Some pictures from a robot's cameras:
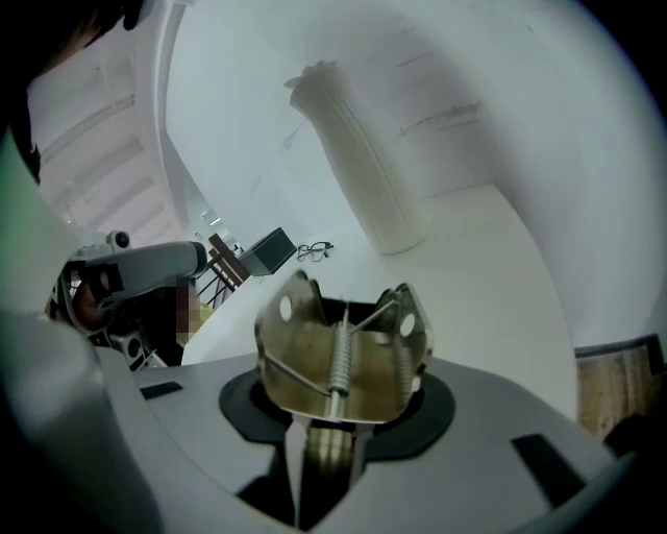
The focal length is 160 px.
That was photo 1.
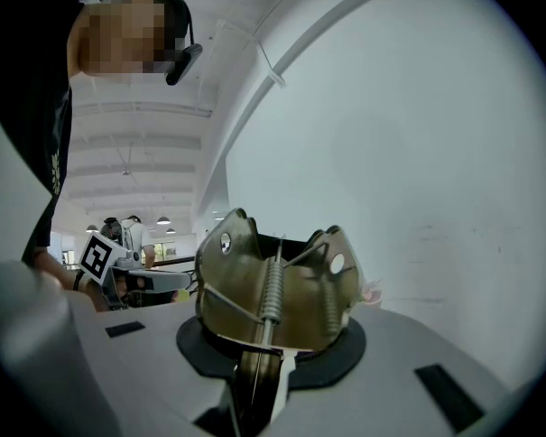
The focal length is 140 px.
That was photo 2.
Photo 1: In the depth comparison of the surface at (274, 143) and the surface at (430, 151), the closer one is the surface at (430, 151).
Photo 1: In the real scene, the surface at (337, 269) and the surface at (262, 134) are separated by 48.5 centimeters, point to point.
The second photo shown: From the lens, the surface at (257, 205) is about 91.1 centimeters away.
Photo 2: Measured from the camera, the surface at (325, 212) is 50.2 centimeters away.
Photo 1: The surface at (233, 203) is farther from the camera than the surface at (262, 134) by 37.7 centimeters.
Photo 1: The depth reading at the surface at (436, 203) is 25.5 centimeters.
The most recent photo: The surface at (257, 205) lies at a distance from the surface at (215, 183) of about 155.9 centimeters.
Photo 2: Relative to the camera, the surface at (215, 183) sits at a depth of 211.9 centimeters.
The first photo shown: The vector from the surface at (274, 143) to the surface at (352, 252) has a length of 41.3 centimeters.
